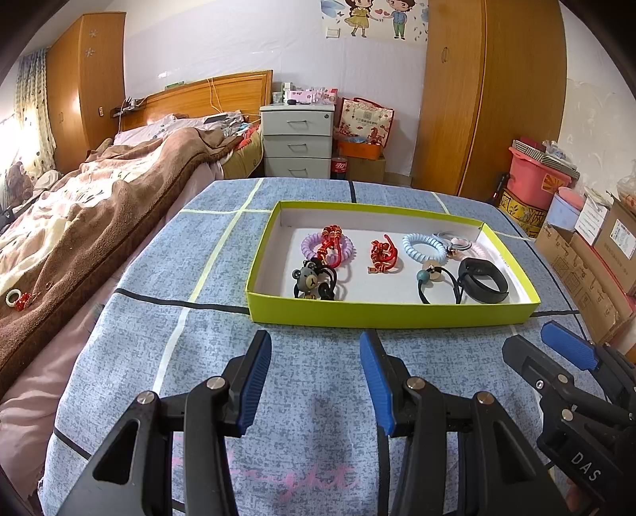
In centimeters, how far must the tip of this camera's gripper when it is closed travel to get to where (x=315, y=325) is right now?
5.2

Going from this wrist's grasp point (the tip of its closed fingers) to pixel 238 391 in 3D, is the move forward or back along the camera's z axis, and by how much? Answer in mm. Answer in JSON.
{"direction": "back", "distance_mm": 59}

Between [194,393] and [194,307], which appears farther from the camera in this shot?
[194,307]

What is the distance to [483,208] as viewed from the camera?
0.373 meters

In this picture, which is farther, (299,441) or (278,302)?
(278,302)

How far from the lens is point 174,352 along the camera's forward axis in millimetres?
158

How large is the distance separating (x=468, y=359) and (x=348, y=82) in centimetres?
175.8

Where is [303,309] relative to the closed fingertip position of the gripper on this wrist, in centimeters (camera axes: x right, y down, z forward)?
(-0.7, -1.0, 3.7)

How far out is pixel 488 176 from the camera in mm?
843

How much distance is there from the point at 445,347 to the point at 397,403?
0.423ft

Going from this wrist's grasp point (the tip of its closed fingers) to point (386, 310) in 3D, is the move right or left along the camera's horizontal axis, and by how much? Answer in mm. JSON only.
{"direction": "right", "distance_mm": 51}

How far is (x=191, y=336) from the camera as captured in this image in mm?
170

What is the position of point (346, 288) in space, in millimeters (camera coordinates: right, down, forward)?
(28, 13, 215)

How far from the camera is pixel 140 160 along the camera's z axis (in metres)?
0.851

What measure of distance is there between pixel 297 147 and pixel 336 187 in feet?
3.296

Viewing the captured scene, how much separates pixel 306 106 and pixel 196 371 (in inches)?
51.73

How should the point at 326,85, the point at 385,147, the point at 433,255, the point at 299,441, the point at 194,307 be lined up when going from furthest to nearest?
the point at 385,147
the point at 326,85
the point at 433,255
the point at 194,307
the point at 299,441

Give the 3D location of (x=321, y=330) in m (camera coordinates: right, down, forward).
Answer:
(0.005, 0.044, 0.183)

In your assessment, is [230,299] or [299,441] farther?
[230,299]

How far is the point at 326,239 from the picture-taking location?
0.820 feet

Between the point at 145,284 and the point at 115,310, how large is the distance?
44 millimetres

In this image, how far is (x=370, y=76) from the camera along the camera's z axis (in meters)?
1.219

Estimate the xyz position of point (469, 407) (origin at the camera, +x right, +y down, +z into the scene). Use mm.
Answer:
(54, 47, 63)

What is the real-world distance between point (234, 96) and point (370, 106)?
0.916 m

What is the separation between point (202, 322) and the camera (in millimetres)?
181

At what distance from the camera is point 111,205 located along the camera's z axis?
19.11 inches

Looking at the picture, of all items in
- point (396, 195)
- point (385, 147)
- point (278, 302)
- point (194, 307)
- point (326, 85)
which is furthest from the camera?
point (385, 147)
